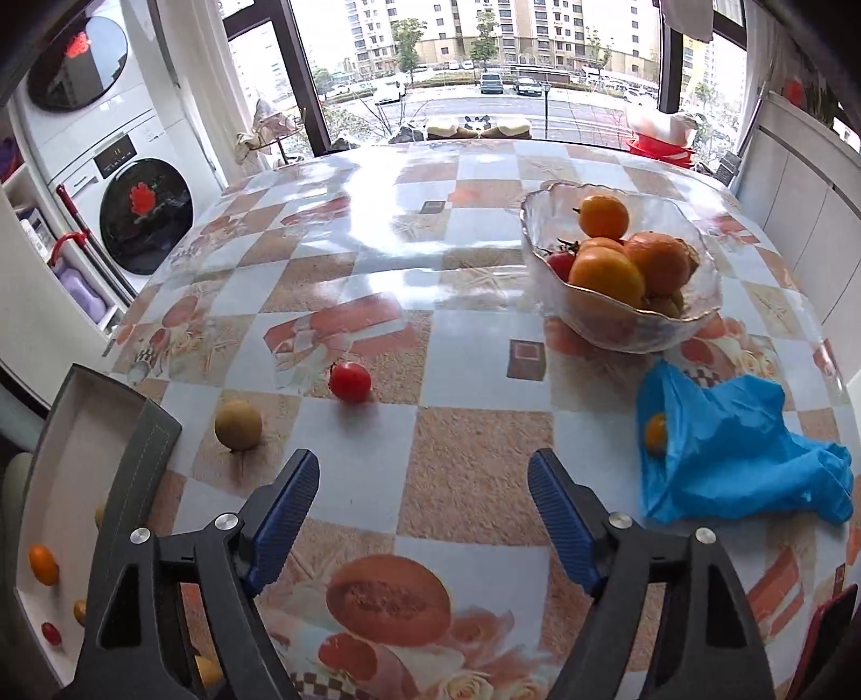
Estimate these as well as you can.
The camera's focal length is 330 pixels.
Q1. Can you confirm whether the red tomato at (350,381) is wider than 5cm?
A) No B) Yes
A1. A)

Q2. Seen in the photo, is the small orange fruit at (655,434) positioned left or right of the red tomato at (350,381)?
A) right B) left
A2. A)

